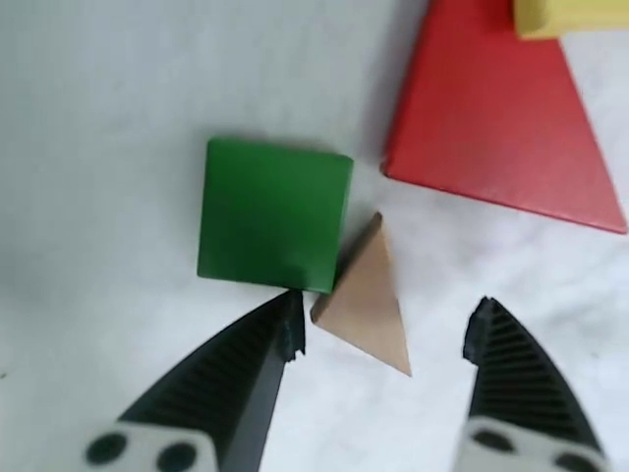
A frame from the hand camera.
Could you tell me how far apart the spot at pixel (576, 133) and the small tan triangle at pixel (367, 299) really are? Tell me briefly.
Looks like 6.5 centimeters.
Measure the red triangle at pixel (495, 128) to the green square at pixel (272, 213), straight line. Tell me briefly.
5.6 centimeters or so.
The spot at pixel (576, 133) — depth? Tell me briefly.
Depth: 10.6 centimeters.
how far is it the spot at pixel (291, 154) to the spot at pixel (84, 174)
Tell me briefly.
Approximately 5.3 centimeters.
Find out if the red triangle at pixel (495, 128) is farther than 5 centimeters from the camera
Yep
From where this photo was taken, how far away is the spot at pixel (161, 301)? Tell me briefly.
12.3 centimeters.
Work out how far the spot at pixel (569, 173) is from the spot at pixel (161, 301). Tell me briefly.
Looks like 11.1 centimeters.
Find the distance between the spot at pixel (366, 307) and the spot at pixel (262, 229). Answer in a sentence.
My estimate is 3.6 centimeters.
